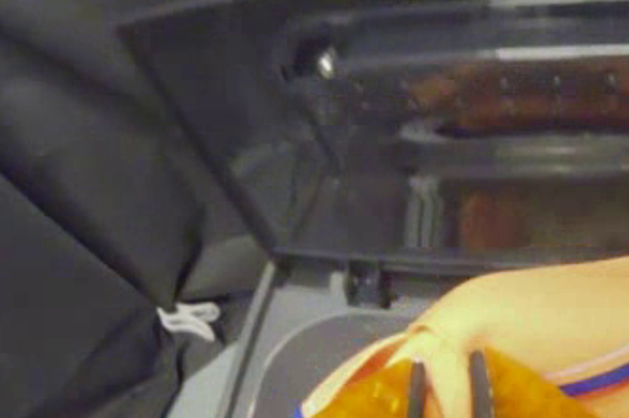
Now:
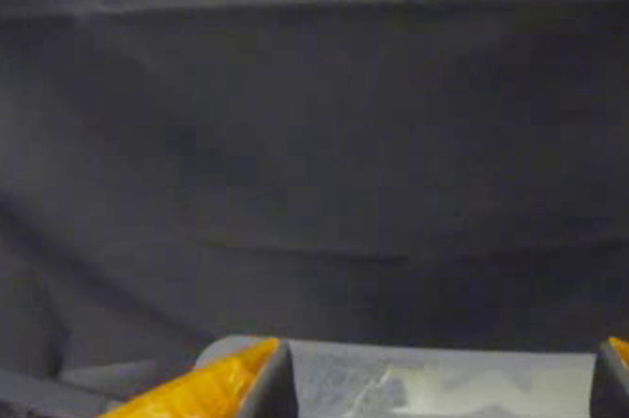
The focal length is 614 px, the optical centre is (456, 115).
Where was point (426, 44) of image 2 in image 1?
out of view
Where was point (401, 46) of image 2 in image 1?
out of view
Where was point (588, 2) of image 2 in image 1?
out of view
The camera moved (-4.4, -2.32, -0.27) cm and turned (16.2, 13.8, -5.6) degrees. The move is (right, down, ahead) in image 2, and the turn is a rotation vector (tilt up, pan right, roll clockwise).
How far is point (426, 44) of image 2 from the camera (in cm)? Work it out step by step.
Match in image 1: out of view, so can't triangulate
Estimated depth ≈ 50.3 cm
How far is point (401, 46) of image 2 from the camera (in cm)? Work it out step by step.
Match in image 1: out of view, so can't triangulate
Estimated depth ≈ 50.3 cm
